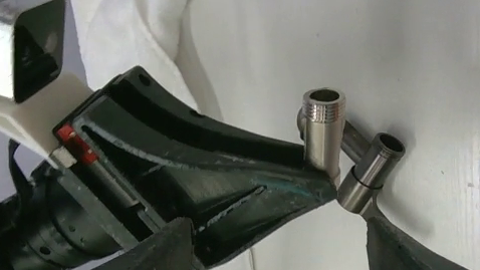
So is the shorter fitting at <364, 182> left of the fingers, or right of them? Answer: right
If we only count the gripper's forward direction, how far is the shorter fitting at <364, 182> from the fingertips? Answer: approx. 13 centimeters
